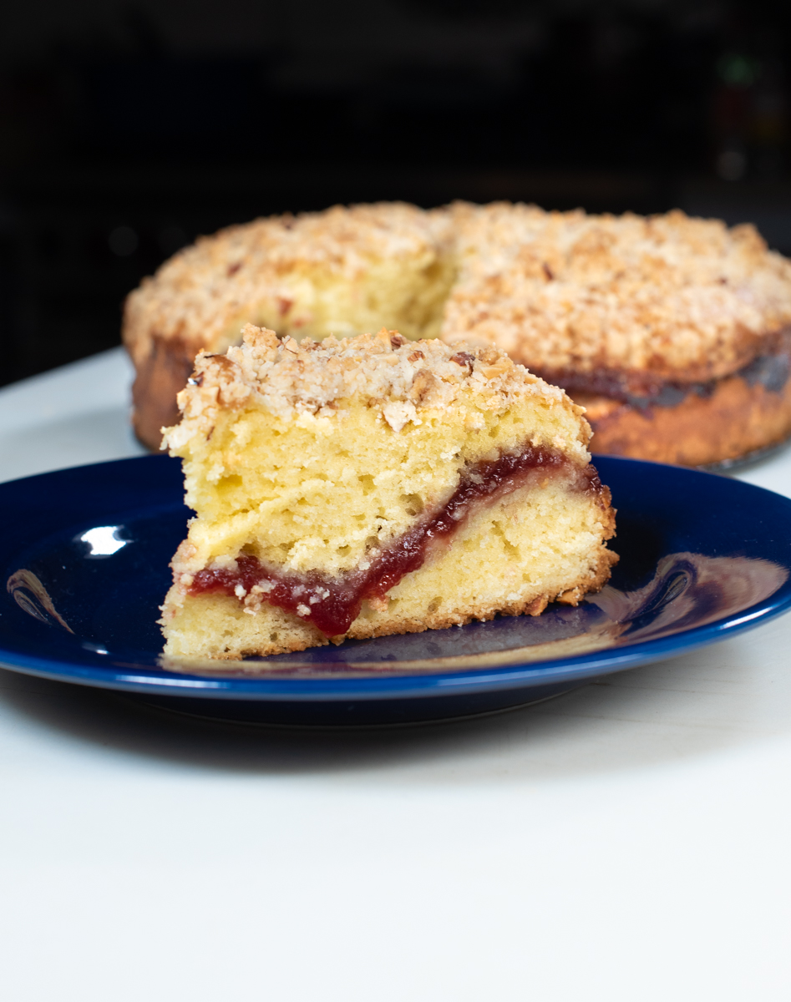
The z-distance from the camera to the coffee cake slice is 0.437 m.
The coffee cake slice measures 0.070 m across.
